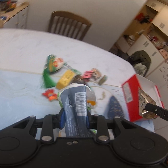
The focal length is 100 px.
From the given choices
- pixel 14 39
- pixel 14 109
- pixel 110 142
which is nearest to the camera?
pixel 110 142

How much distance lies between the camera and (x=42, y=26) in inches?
37.28

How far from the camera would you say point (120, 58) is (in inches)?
26.49

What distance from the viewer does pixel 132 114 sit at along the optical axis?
0.381 m

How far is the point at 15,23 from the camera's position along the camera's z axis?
0.543 metres

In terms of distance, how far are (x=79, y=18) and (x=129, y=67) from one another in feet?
2.366

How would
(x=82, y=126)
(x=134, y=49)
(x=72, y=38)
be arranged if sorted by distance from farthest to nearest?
1. (x=134, y=49)
2. (x=72, y=38)
3. (x=82, y=126)

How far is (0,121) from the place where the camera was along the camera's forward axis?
0.172 m

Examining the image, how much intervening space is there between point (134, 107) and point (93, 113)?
0.663ft

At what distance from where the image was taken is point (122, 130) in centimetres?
6.8

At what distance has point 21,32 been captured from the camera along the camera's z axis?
1.288 feet

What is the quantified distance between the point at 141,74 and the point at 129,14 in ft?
3.031

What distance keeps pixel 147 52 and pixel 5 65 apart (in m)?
2.565

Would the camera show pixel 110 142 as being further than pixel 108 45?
No

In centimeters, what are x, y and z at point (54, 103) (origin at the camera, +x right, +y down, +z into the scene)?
(-8.9, 6.0, 28.3)

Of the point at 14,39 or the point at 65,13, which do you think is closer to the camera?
the point at 14,39

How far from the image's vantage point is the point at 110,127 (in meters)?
0.094

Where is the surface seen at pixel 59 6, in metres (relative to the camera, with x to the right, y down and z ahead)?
(-0.243, -0.863, 0.785)

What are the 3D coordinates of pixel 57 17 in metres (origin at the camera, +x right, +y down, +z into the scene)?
(-0.269, -0.723, 0.829)

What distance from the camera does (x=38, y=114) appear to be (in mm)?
242

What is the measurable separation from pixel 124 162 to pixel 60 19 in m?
1.150

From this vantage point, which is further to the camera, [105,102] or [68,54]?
[68,54]

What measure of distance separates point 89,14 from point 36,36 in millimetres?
844
